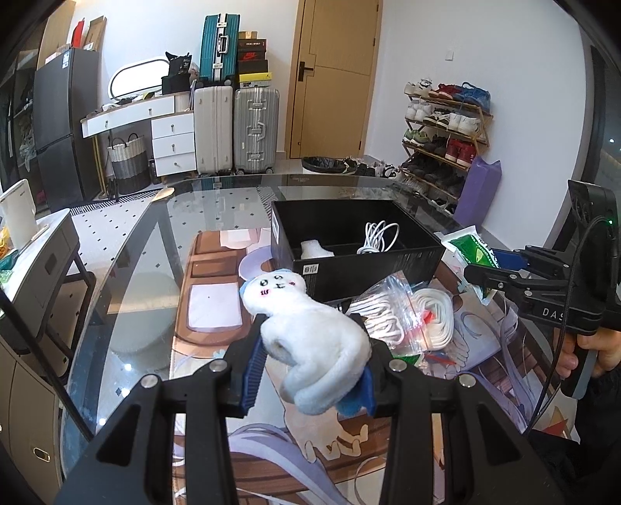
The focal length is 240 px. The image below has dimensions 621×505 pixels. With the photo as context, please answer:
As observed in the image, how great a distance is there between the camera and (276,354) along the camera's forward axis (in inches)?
3.66

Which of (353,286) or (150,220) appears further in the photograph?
(150,220)

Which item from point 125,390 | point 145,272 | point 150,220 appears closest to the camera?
point 125,390

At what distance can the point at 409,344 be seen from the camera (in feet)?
0.509

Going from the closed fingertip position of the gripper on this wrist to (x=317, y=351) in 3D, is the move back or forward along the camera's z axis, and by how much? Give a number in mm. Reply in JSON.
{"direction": "back", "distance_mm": 53}

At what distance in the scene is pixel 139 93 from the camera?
3.763 feet

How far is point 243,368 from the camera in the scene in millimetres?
75

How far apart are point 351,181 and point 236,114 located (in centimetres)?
124.7

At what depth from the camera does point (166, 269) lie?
0.817 feet

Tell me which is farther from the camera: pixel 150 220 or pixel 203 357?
pixel 150 220

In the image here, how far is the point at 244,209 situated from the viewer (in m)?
0.395

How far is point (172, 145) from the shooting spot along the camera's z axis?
130.2 centimetres

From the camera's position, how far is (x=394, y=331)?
6.29 inches

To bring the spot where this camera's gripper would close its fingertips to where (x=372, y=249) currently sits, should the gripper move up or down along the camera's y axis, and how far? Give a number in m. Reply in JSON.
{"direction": "up", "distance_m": 0.044}

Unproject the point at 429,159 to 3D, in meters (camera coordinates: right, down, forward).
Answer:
(0.852, -0.699, 1.440)

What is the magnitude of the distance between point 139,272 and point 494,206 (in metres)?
1.663

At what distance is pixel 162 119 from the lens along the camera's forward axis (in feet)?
3.809

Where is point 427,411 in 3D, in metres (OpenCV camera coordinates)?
(0.033, 0.043, 0.051)

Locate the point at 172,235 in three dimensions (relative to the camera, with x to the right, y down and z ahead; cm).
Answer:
(-20.1, -3.4, 30.8)

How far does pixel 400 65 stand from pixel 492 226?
1604 mm

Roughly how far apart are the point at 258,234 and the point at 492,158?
1.528 meters

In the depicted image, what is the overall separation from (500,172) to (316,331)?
1563 millimetres

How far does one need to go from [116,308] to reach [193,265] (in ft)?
0.348

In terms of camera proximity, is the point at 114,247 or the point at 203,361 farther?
the point at 114,247

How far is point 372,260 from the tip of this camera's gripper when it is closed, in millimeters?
87

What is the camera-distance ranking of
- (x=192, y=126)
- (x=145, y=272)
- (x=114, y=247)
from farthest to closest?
(x=192, y=126) → (x=114, y=247) → (x=145, y=272)

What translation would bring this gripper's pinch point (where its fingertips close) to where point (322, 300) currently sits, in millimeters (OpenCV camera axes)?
(12, 2, 74)
